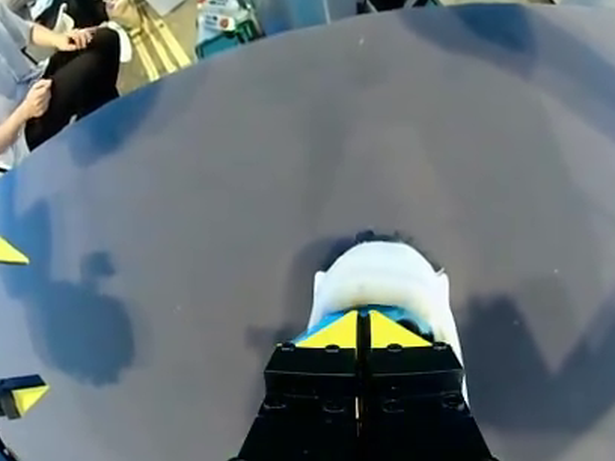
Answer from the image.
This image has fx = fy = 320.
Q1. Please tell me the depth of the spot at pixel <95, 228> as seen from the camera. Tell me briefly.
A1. Close to 28.6 centimetres.

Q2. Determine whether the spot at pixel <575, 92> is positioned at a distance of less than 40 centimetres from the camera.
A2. Yep.

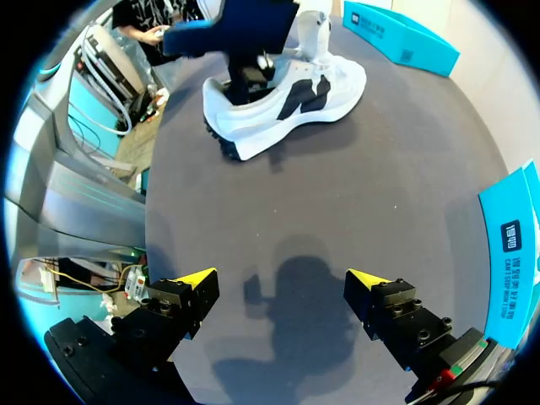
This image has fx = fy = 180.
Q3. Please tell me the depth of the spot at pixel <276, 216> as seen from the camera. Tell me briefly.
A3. Close to 22.8 centimetres.

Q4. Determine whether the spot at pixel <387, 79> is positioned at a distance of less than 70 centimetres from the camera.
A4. Yep.

